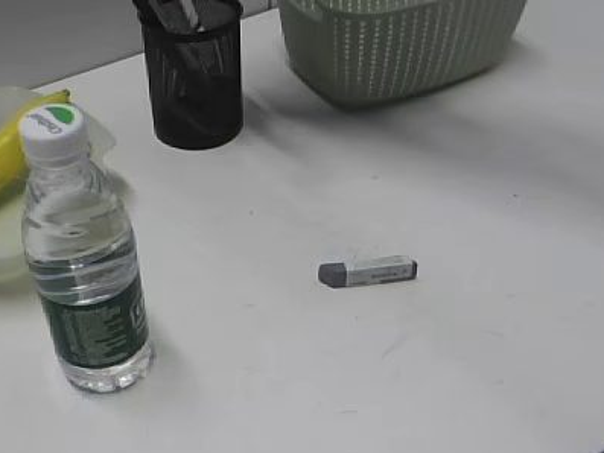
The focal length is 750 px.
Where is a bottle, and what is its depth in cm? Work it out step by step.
Pixel: (78, 234)
Edge pixels: (28, 264), (132, 231)
Span in pixels = √((132 - 28)² + (264 - 231)²) = 109 px
Actual span ≈ 5.6 cm
Depth = focal length × actual span / span in pixels = 750 × 5.6 / 109 = 38.5 cm
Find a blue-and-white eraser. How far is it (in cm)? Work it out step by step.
Pixel: (388, 269)
Edge pixels: (318, 277), (416, 266)
Span in pixels = √((416 - 318)² + (277 - 266)²) = 99 px
Actual span ≈ 6.5 cm
Depth = focal length × actual span / span in pixels = 750 × 6.5 / 99 = 49.2 cm
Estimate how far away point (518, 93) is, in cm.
66.0
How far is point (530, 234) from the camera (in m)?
0.53
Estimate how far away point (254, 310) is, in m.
0.49
